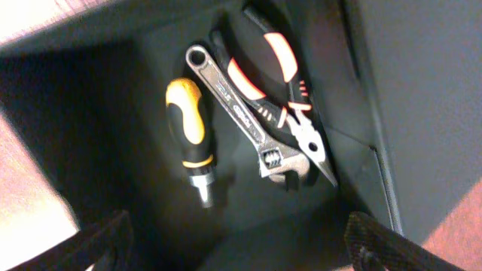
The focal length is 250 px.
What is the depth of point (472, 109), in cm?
18.8
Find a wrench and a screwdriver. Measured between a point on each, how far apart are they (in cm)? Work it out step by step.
Wrench: pixel (280, 159), depth: about 21.2 cm
Screwdriver: pixel (186, 109), depth: about 18.0 cm
Offset in the image plane: about 8.5 cm
Depth offset = 21.2 - 18.0 = 3.2 cm
Distance = sqrt(offset in the image plane^2 + depth offset^2) = sqrt(8.5^2 + 3.2^2) = 9.1 cm
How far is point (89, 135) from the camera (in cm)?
18.0
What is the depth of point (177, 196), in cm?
22.8
